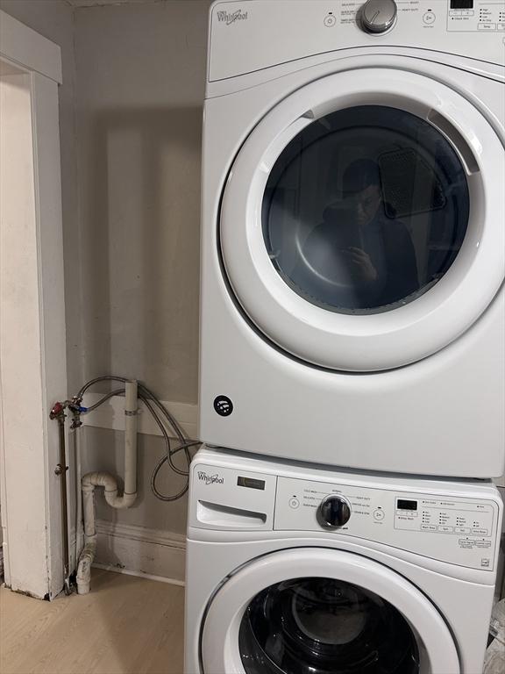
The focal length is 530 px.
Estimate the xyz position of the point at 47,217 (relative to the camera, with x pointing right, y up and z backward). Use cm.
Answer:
(-63, 37, -162)

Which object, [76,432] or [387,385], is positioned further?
[76,432]

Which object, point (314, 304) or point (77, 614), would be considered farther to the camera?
point (77, 614)

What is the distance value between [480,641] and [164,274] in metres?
1.30

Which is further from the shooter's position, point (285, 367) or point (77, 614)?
point (77, 614)

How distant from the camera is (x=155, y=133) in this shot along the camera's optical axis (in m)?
1.67

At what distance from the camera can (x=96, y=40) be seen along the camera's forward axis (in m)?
1.67

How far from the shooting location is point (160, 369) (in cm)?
181

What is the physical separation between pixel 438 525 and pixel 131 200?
131 cm

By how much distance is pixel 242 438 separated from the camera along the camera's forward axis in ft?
3.62

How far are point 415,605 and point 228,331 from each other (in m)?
0.63

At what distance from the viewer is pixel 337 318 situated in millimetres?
1021

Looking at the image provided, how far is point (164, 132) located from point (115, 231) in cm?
36

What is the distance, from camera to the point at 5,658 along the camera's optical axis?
1573mm

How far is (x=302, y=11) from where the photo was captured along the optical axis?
988 mm

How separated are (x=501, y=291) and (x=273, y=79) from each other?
58cm

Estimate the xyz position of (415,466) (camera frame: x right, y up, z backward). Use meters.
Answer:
(0.32, -0.25, -1.03)

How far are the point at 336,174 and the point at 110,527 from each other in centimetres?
155

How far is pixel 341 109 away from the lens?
101 centimetres

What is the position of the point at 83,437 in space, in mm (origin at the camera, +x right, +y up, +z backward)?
(-613, -365, -1921)

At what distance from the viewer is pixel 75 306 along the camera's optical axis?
1823 millimetres
